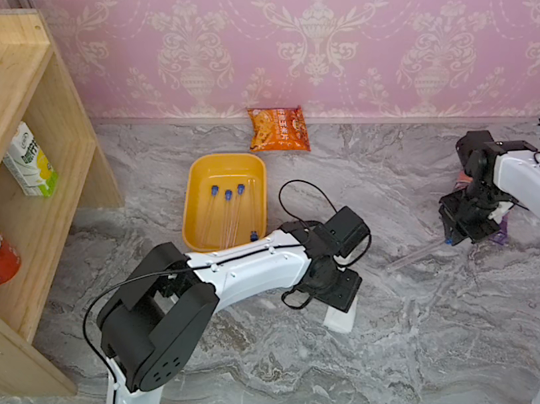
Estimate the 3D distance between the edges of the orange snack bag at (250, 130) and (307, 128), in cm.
13.9
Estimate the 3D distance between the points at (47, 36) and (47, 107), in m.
0.150
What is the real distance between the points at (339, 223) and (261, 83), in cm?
54.0
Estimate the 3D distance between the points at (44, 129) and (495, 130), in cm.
100.1
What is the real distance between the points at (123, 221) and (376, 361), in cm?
58.4
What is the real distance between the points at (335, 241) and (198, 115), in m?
0.655
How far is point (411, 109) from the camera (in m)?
1.249
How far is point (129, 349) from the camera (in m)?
0.494
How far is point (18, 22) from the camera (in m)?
0.711
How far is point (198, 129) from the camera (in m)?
1.215
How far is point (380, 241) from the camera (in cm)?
101.3
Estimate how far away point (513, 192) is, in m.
0.706
